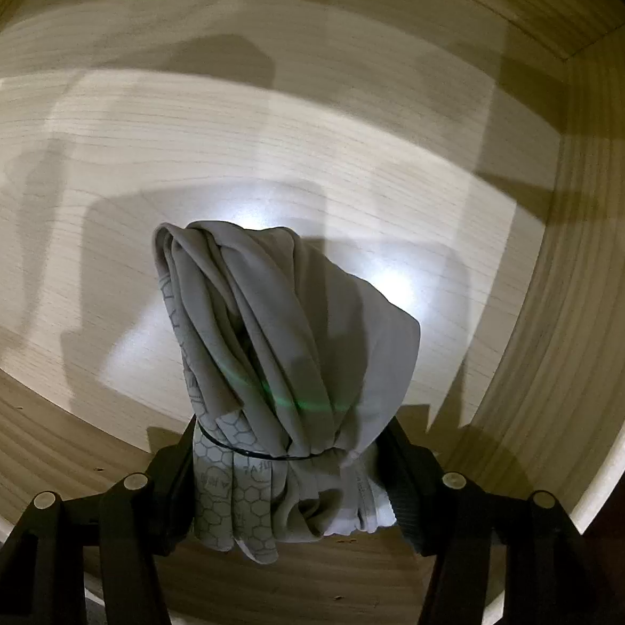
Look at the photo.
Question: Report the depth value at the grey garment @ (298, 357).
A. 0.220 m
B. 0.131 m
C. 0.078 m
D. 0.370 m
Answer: C

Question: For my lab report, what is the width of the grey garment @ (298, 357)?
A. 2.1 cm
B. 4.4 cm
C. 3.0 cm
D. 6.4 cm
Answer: D

